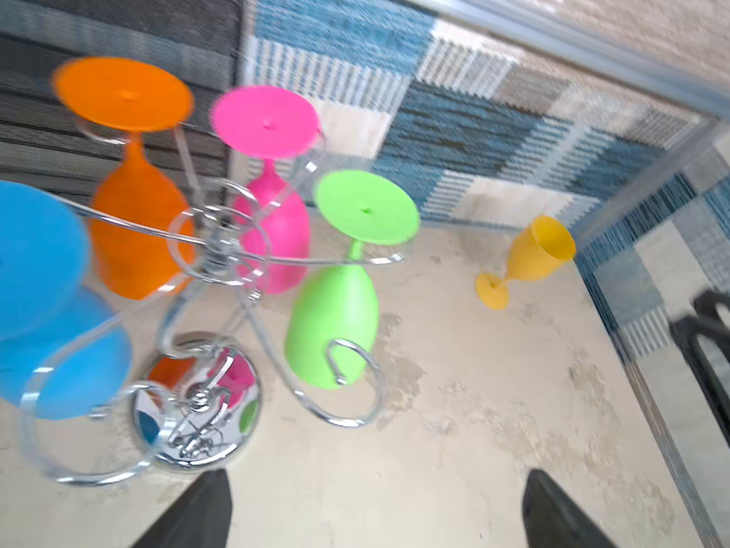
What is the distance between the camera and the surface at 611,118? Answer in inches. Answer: 26.3 inches
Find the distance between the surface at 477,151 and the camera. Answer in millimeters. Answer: 687 millimeters
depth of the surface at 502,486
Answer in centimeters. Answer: 57.2 centimeters
